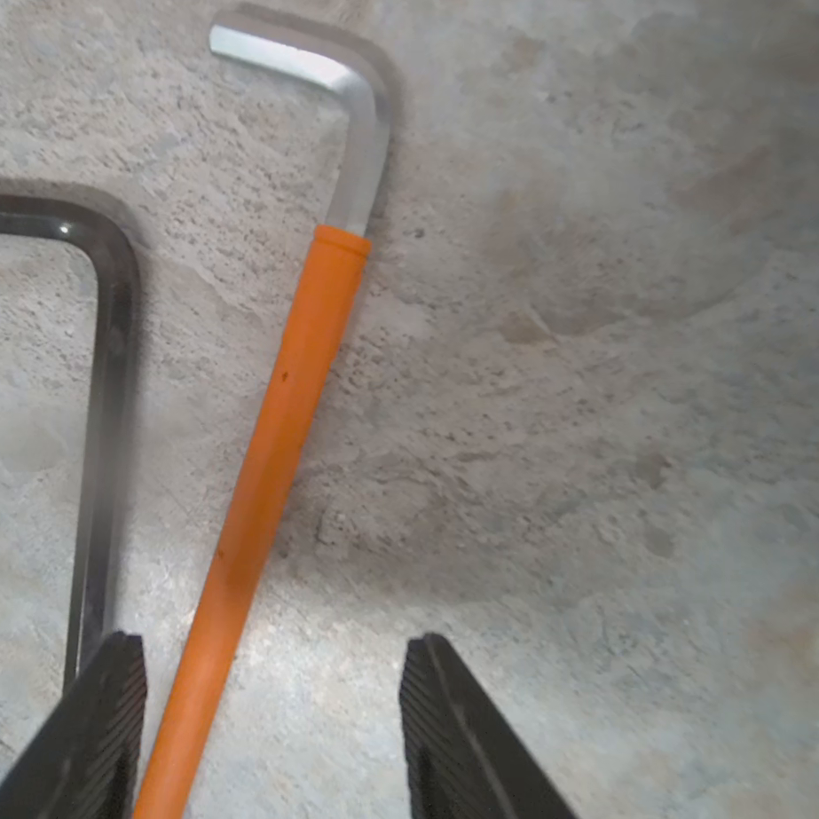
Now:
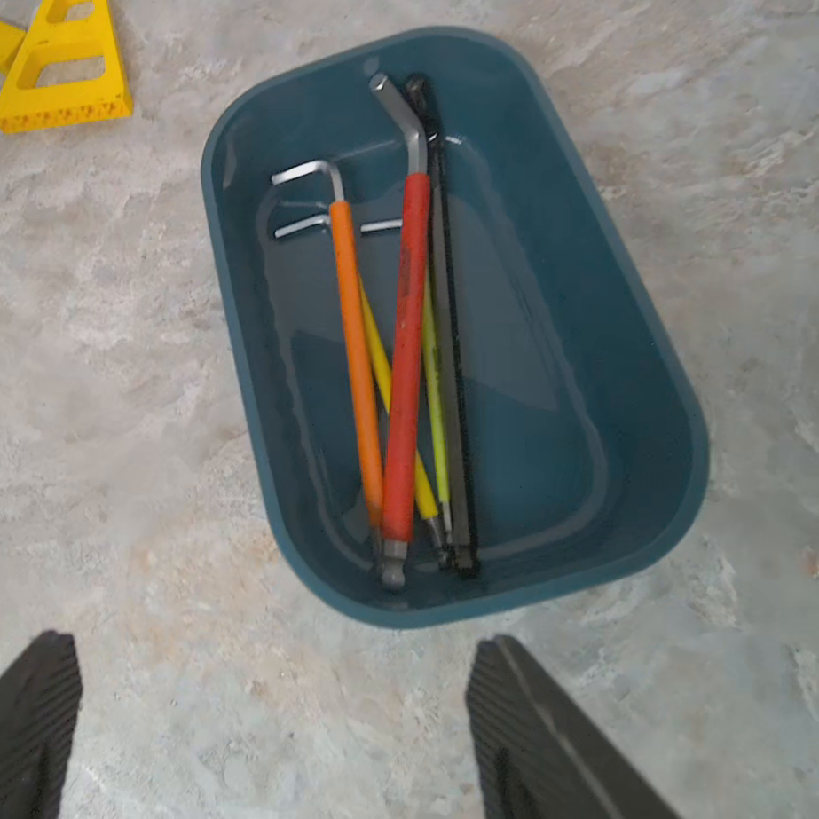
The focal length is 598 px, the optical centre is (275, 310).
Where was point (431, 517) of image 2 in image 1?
out of view
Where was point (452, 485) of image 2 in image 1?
out of view
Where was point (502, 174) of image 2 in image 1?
out of view
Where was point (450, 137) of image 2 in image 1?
out of view
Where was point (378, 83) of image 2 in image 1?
out of view
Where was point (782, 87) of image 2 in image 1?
out of view
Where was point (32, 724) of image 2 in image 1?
on the gripper
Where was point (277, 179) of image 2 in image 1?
out of view
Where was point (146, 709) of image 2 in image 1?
out of view
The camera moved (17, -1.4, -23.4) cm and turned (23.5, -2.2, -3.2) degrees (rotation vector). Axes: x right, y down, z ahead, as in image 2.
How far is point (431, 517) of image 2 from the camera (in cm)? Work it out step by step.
Same point in image 1: out of view, so can't triangulate
Estimated depth ≈ 27.8 cm
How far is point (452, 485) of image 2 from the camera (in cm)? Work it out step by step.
Same point in image 1: out of view, so can't triangulate
Estimated depth ≈ 27.6 cm
